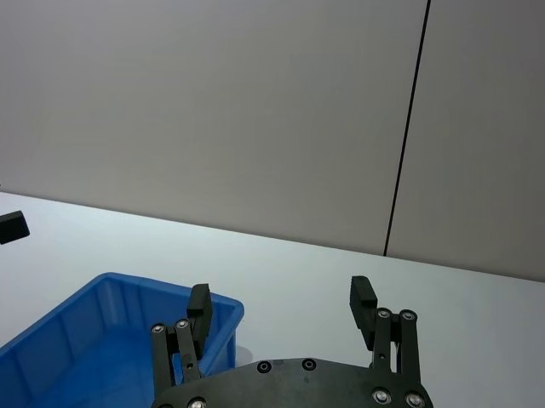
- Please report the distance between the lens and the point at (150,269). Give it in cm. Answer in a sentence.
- The point at (150,269) appears at a camera distance of 52 cm.
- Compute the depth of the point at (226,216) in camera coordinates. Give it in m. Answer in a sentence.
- The range from the camera to the point at (226,216) is 0.64 m.
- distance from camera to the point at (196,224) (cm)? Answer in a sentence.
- The point at (196,224) lies at roughly 67 cm from the camera.
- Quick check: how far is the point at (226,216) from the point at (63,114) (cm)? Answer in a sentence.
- Between the point at (226,216) and the point at (63,114), the distance is 38 cm.
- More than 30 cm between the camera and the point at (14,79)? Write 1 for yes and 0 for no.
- 1
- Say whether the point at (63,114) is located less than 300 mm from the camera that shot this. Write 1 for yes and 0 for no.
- 0
